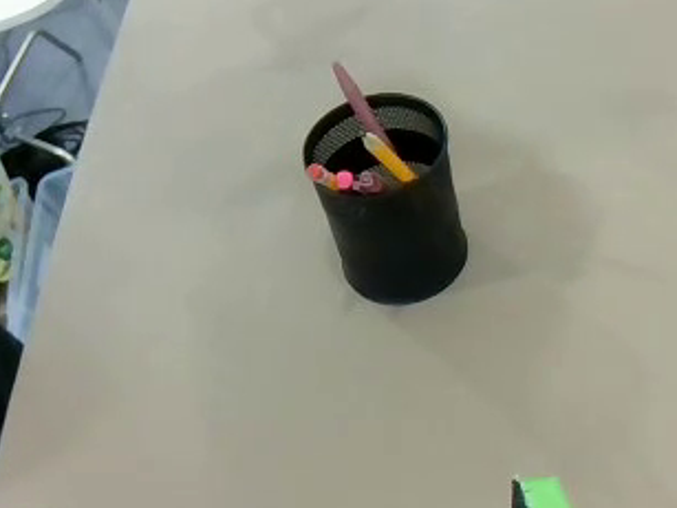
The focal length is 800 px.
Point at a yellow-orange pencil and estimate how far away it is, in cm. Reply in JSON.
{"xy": [373, 144], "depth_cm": 41.7}
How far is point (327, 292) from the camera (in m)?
0.513
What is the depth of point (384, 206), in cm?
41.8
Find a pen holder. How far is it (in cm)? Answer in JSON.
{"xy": [402, 244], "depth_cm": 44.4}
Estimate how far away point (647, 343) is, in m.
0.424
